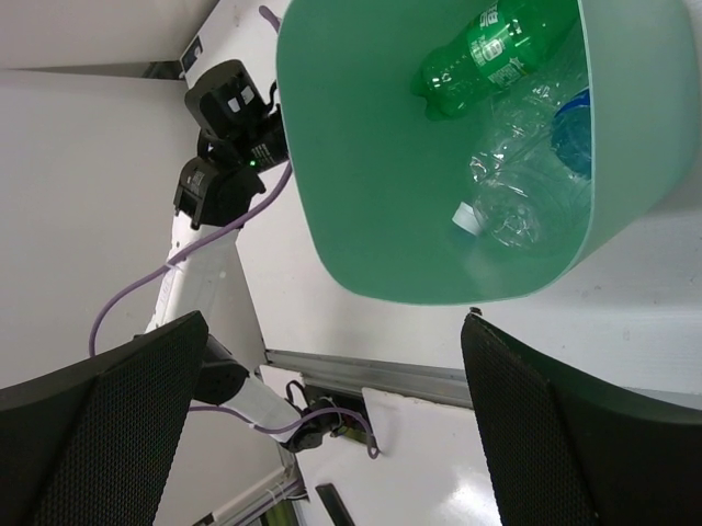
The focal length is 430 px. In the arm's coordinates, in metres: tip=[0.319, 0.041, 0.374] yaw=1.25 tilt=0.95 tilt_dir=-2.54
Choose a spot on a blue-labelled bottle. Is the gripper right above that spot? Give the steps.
Blue-labelled bottle: pixel (572, 132)
Where the gripper would land: (651, 189)
Error right in the image ≈ -0.042 m
Error up in the image ≈ 0.049 m
Image right, in the arm's axes = (cos(yaw), sin(yaw)) = (cos(1.25), sin(1.25)) = (0.315, 0.949)
Image up, in the arm's axes = (-sin(yaw), cos(yaw)) = (-0.949, 0.315)
Move = error right × image right + error up × image up = -0.042 × (0.315, 0.949) + 0.049 × (-0.949, 0.315) = (-0.060, -0.024) m
Target = tip + move = (0.319, 0.041) + (-0.060, -0.024) = (0.259, 0.017) m
Distance to move = √((-0.060)² + (-0.024)²) = 0.065 m
Lined up (within 0.02 m)? 0.065 ≥ 0.02, so no
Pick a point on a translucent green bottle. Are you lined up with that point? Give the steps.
Translucent green bottle: pixel (495, 48)
Where the gripper would land: (651, 189)
Error right in the image ≈ -0.089 m
Error up in the image ≈ 0.107 m
Image right, in the arm's axes = (cos(yaw), sin(yaw)) = (cos(1.25), sin(1.25)) = (0.315, 0.949)
Image up, in the arm's axes = (-sin(yaw), cos(yaw)) = (-0.949, 0.315)
Move = error right × image right + error up × image up = -0.089 × (0.315, 0.949) + 0.107 × (-0.949, 0.315) = (-0.130, -0.051) m
Target = tip + move = (0.319, 0.041) + (-0.130, -0.051) = (0.189, -0.010) m
Distance to move = √((-0.130)² + (-0.051)²) = 0.140 m
Lined up (within 0.02 m)? 0.140 ≥ 0.02, so no
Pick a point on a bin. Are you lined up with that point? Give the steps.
Bin: pixel (378, 208)
Where the gripper would land: (651, 189)
Error right in the image ≈ -0.142 m
Error up in the image ≈ -0.013 m
Image right, in the arm's axes = (cos(yaw), sin(yaw)) = (cos(1.25), sin(1.25)) = (0.315, 0.949)
Image up, in the arm's axes = (-sin(yaw), cos(yaw)) = (-0.949, 0.315)
Move = error right × image right + error up × image up = -0.142 × (0.315, 0.949) + (-0.013) × (-0.949, 0.315) = (-0.032, -0.139) m
Target = tip + move = (0.319, 0.041) + (-0.032, -0.139) = (0.287, -0.098) m
Distance to move = √((-0.032)² + (-0.139)²) = 0.143 m
Lined up (within 0.02 m)? 0.143 ≥ 0.02, so no
